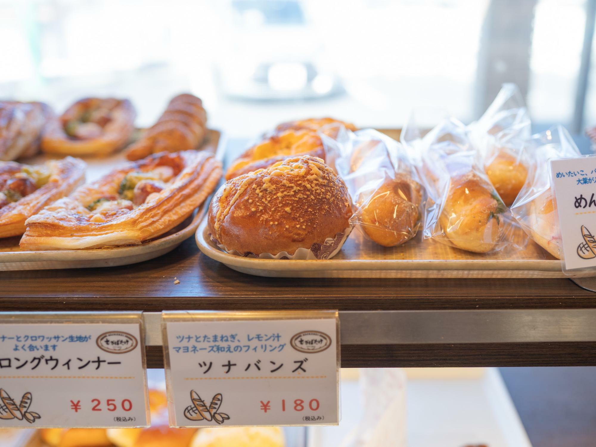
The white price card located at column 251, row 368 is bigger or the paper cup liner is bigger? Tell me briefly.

In real life, the white price card.

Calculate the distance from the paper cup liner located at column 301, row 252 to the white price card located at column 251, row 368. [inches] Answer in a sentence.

They're about 3.0 inches apart.

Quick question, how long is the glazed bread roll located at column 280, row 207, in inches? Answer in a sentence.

I make the glazed bread roll located at column 280, row 207 about 3.5 inches.

